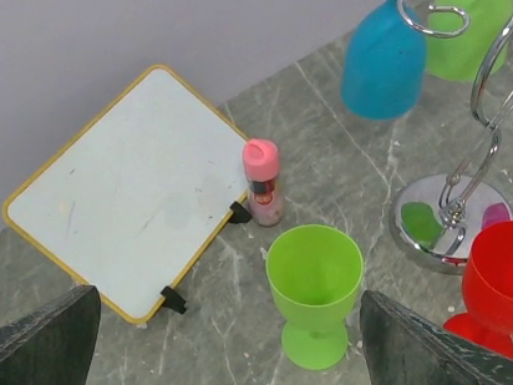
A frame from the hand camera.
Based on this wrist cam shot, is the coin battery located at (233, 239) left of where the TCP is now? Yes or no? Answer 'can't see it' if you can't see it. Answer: can't see it
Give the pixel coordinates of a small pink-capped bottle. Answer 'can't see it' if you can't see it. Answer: (263, 181)
